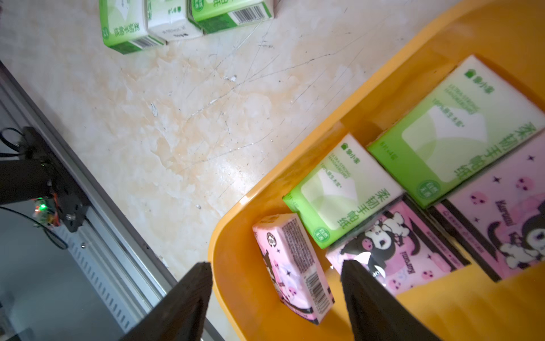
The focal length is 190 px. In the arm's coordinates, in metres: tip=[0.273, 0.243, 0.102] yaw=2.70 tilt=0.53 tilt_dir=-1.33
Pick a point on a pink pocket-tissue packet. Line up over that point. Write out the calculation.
Pink pocket-tissue packet: pixel (291, 266)
Going straight down, the gripper lands at: (297, 237)
Error right in the picture ≈ -0.003 m
Error up in the picture ≈ -0.019 m
Picture right, in the arm's axes = (cos(yaw), sin(yaw)) = (cos(2.70), sin(2.70)) = (-0.904, 0.427)
Picture up, in the arm's axes = (-sin(yaw), cos(yaw)) = (-0.427, -0.904)
Move = error right × picture right + error up × picture up = -0.003 × (-0.904, 0.427) + (-0.019) × (-0.427, -0.904) = (0.011, 0.016) m
Goal = tip + move = (0.273, 0.243) + (0.011, 0.016) = (0.284, 0.259) m
Length of the move = √(0.011² + 0.016²) = 0.019 m
Lined up to begin with (within 0.02 m)? 0.019 < 0.02, so yes
